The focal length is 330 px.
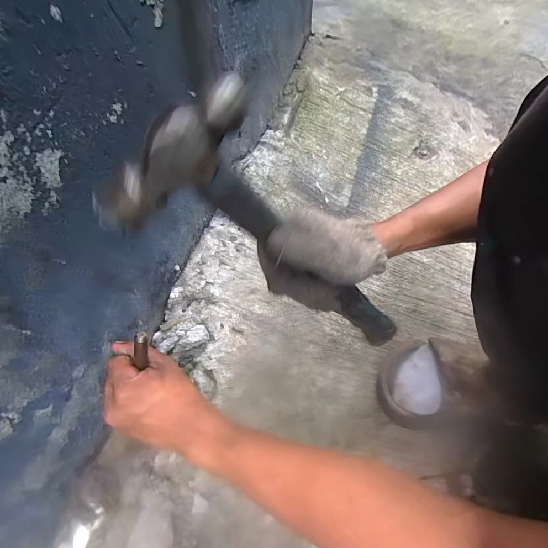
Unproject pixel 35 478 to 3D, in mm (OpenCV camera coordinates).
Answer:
(-226, 194, 312)

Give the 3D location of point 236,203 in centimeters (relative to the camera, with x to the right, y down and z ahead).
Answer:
(-2.8, -5.2, 24.3)

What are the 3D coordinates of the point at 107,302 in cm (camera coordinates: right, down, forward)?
(-17.8, 3.1, 35.3)

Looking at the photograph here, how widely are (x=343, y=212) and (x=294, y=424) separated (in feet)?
1.25

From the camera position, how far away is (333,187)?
65.2cm

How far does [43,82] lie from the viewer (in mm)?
224

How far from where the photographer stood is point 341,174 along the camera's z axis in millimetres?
671

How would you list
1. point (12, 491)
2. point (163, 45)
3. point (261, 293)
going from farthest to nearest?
point (261, 293) → point (163, 45) → point (12, 491)

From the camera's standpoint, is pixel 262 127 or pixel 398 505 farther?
pixel 262 127

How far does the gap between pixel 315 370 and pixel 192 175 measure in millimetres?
353

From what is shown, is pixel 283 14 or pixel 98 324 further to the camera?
pixel 283 14

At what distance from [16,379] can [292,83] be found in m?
0.77

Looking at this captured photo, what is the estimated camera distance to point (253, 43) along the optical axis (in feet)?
1.67

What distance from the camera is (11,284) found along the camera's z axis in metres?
0.24

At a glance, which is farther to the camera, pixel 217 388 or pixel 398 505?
pixel 217 388

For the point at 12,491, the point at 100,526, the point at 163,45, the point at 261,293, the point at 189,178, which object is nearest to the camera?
the point at 189,178

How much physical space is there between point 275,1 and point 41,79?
1.646ft

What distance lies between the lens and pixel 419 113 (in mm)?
836

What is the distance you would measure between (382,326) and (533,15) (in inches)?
70.44

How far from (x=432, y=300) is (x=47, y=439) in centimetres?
56.2

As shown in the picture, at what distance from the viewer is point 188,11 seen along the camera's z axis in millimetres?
359

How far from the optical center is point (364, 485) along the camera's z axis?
251 millimetres

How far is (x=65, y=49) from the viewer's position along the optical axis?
232 mm
